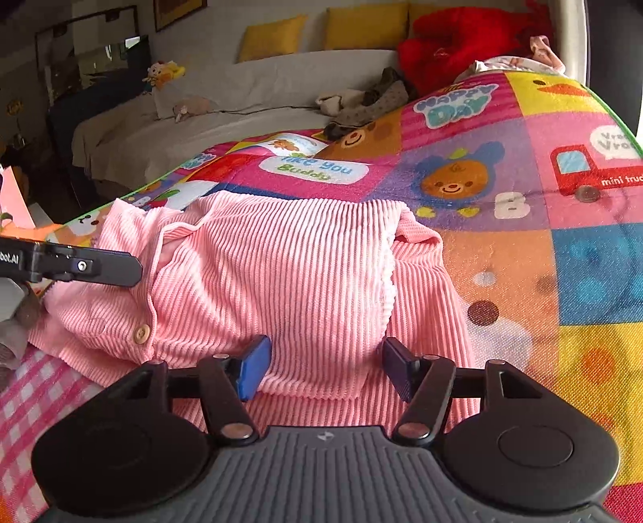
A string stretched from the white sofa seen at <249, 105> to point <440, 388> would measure 1.553 metres.
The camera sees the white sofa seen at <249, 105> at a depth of 1.297 metres.
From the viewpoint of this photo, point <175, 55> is 1.585 metres away.
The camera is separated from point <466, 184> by 0.304 metres.
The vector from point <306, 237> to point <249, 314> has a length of 0.046 metres.
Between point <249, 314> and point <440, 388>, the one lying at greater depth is point <249, 314>.
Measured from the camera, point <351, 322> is 0.132 metres away.
